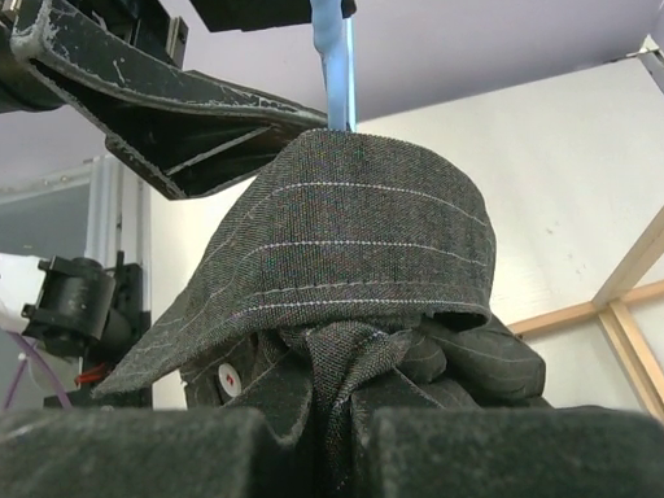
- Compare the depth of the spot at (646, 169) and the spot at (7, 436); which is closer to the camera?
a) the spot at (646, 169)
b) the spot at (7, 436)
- b
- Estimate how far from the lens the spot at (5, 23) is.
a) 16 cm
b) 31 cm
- a
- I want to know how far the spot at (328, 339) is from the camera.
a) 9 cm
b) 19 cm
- a
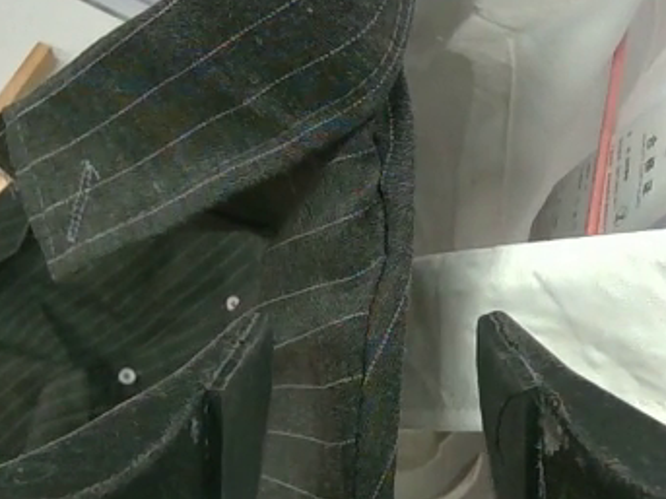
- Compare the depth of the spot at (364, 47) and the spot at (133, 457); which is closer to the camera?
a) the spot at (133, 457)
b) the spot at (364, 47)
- a
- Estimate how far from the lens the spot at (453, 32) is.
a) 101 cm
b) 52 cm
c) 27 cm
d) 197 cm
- c
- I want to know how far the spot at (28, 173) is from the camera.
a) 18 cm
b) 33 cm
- a
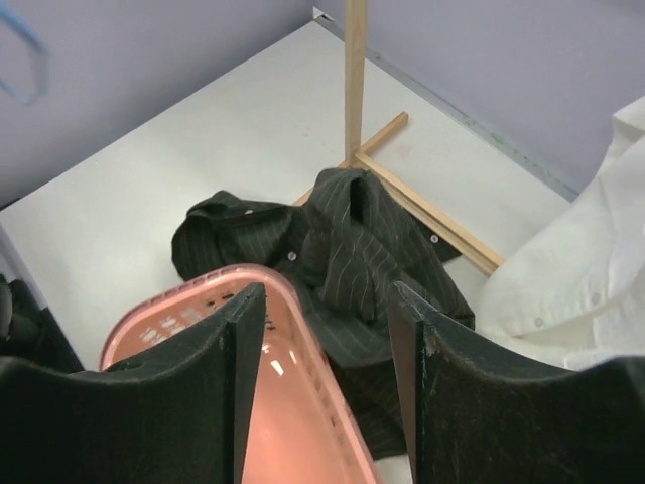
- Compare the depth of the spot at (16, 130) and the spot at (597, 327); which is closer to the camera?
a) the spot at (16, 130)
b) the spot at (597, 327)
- b
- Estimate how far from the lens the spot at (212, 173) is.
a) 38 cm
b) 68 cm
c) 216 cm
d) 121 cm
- b
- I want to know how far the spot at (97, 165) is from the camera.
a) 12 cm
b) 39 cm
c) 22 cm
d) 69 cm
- d
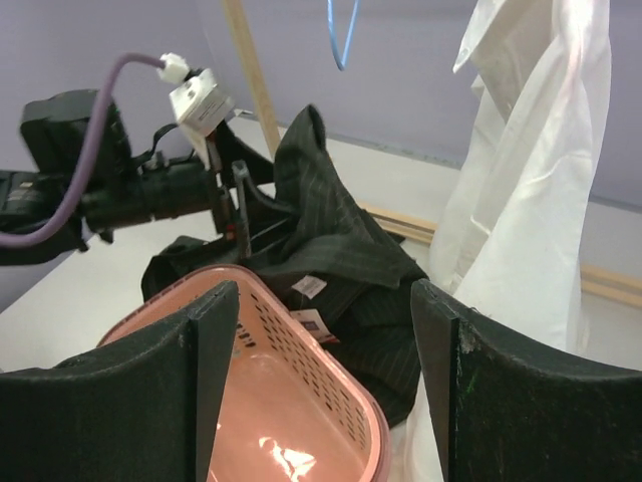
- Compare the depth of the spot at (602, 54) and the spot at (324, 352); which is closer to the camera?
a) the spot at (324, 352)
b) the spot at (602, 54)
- b
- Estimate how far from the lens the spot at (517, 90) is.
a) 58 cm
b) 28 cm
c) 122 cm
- b
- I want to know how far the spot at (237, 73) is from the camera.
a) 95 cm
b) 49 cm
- a
